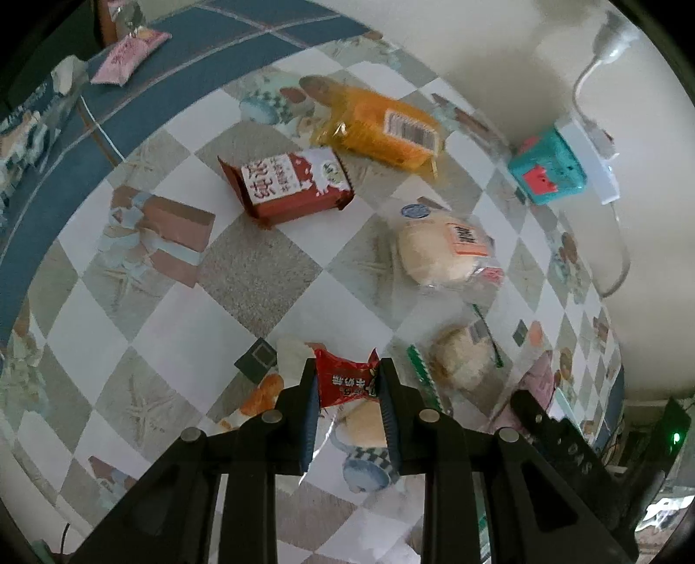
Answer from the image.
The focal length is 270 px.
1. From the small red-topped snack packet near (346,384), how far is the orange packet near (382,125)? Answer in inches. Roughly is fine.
7 inches.
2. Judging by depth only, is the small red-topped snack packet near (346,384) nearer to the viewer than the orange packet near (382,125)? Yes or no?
Yes.
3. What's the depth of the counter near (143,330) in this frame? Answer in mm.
133 millimetres.
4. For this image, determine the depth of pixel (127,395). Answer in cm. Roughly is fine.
12 centimetres.
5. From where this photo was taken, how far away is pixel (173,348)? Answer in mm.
139 millimetres.
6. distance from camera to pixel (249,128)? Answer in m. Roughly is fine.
0.17 metres.
